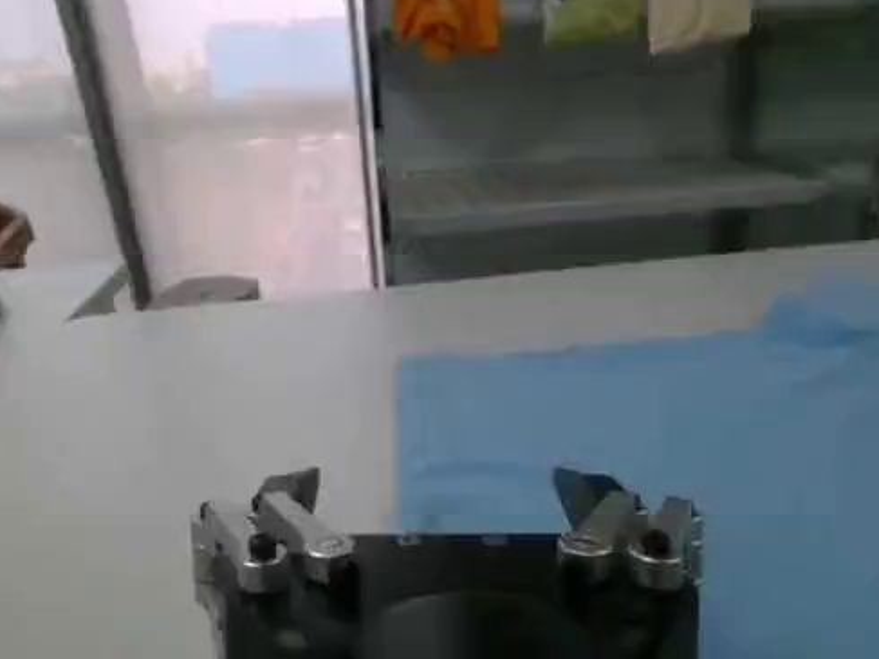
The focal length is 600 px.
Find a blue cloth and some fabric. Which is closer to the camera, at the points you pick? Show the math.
Blue cloth: at (802, 419), depth ≈ 36.9 cm
Fabric: at (435, 22), depth ≈ 99.4 cm
Compare the depths: 36.9 < 99.4
Answer: blue cloth
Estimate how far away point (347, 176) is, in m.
1.64
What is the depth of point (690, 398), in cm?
40.1
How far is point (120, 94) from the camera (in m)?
1.54
